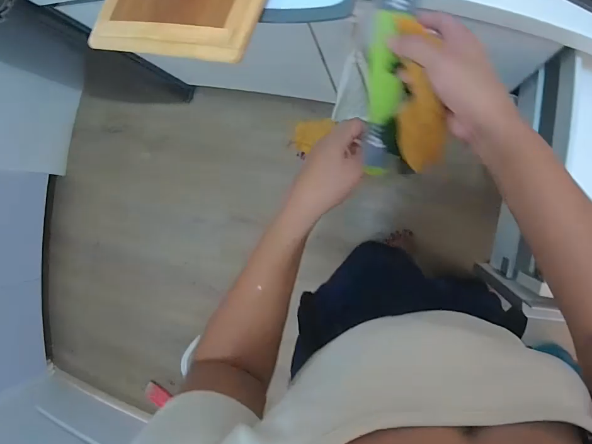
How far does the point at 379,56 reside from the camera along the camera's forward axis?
0.998 feet

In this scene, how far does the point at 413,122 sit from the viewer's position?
1.016 feet

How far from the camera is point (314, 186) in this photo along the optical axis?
0.374 metres

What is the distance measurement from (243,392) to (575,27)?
22.75 inches

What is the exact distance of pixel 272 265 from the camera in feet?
1.241

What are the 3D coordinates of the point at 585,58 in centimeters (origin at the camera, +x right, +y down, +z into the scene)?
(40.7, -23.7, 40.3)

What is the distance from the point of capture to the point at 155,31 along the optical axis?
42.5 centimetres

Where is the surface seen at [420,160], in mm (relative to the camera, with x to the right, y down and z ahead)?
(110, -55, 329)

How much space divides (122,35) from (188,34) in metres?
0.108

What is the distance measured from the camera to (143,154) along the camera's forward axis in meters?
1.317

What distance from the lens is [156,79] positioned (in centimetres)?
126.7

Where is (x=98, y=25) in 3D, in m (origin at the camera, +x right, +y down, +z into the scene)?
(-0.297, -0.271, 0.452)

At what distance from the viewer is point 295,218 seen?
377mm

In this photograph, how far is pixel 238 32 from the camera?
40.3 cm
